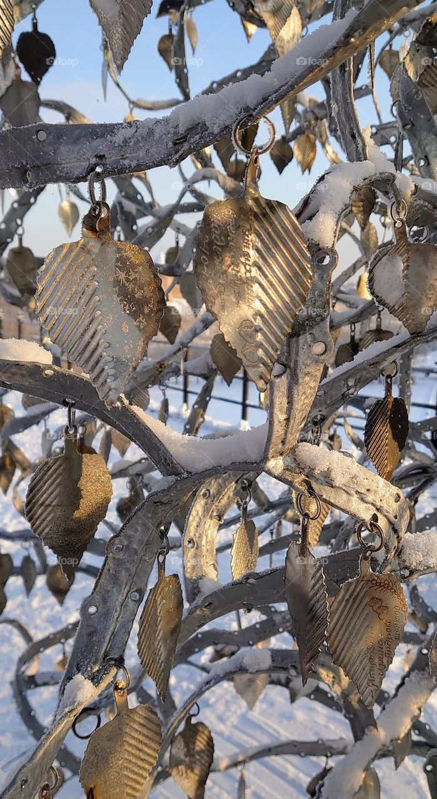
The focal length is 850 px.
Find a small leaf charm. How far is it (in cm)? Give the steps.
Position in the image: (254, 273)
Endpoints: (251, 153), (261, 391)
Size in the image = √((261 − 251)² + (391 − 153)²) = 238 px
Actual size ≈ 9.7 cm
Depth = focal length × actual size / size in the image = 850 × 9.7 / 238 = 34.6 cm
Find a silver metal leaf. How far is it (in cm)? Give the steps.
Position in the image: (306, 605)
Endpoints: (296, 541), (306, 681)
Size in the image = √((306 − 296)² + (681 − 541)²) = 140 px
Actual size ≈ 7.4 cm
Depth = focal length × actual size / size in the image = 850 × 7.4 / 140 = 44.9 cm
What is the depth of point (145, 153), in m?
0.373
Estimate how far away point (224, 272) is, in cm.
34.7
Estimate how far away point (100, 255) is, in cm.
35.9
